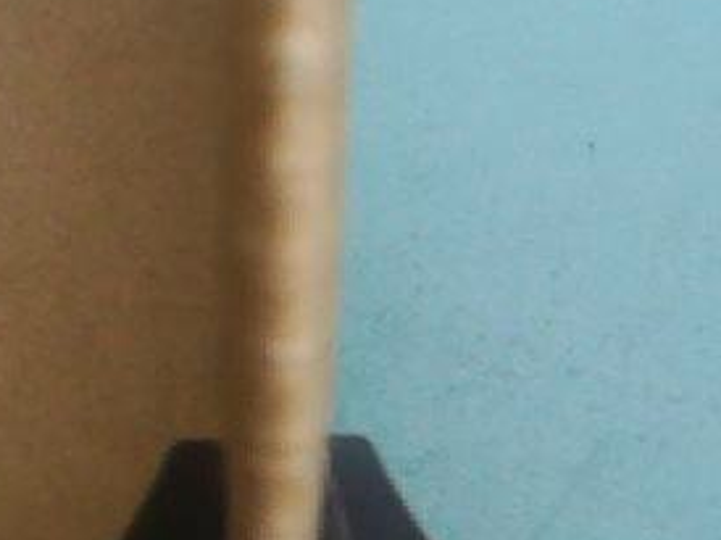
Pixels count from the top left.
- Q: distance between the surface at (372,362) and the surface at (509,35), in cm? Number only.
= 11.3
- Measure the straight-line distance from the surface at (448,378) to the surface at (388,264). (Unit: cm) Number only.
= 3.8
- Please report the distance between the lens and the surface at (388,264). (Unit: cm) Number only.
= 39.3
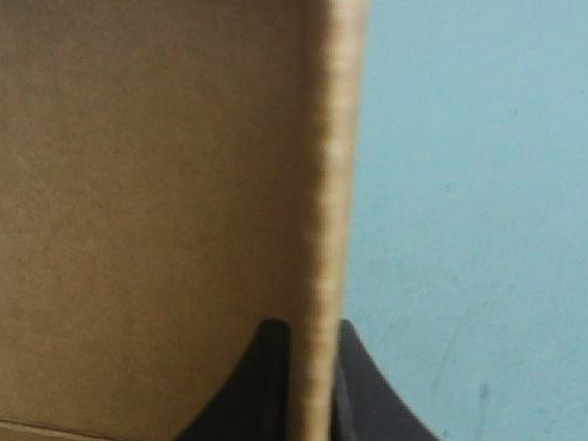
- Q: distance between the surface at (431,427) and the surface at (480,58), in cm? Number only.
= 27.4
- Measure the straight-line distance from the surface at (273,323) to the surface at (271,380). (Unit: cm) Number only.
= 2.4
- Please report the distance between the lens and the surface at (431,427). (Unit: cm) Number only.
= 37.1
